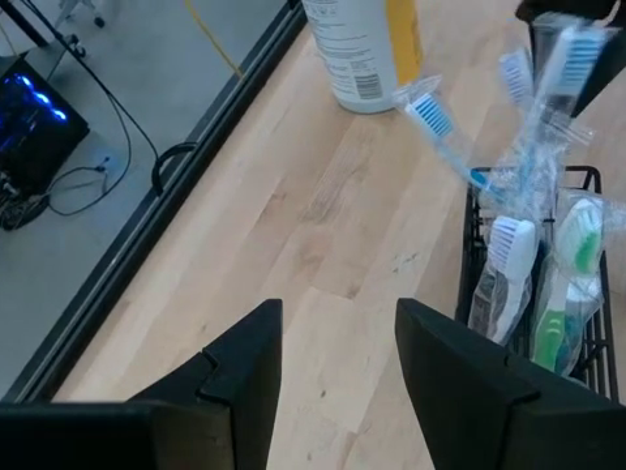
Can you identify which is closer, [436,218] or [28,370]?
[436,218]

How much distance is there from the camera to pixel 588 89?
213mm

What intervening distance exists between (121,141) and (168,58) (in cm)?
63.8

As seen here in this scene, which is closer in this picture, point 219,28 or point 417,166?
point 417,166

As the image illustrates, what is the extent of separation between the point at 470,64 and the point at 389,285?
0.917 feet

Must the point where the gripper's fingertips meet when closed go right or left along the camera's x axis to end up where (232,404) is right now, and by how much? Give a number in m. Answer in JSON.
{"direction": "left", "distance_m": 0.018}

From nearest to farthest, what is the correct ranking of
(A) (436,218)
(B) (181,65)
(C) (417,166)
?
1. (A) (436,218)
2. (C) (417,166)
3. (B) (181,65)

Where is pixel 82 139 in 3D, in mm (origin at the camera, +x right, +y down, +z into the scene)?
(-1267, -527, 2270)

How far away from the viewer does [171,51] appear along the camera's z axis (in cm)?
246.2

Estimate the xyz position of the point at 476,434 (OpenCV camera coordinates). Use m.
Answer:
(0.026, 0.032, 0.067)

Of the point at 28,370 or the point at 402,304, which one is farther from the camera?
the point at 28,370

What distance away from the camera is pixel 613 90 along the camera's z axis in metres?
0.401

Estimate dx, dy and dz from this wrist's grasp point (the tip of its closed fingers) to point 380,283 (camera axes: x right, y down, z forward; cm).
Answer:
(5.2, 2.3, 26.2)

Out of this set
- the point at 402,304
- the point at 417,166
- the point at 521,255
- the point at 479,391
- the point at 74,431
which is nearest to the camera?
the point at 74,431

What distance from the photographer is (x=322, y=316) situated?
373mm

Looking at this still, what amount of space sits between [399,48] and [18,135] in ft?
7.275

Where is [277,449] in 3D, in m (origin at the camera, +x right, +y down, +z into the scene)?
(-0.028, 0.167, 0.325)

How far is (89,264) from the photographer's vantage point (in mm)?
1738

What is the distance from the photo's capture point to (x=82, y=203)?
1965 millimetres

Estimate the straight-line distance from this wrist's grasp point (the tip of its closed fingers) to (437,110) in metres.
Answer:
0.164

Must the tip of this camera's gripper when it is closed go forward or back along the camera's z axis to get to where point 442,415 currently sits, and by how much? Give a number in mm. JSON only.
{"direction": "back", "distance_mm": 30}

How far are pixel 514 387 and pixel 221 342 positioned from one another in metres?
0.049

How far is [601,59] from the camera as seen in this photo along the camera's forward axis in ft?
0.681

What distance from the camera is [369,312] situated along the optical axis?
361 millimetres

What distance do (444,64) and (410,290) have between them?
283mm

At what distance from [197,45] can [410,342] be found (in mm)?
2646

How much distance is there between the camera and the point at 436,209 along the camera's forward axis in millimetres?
394
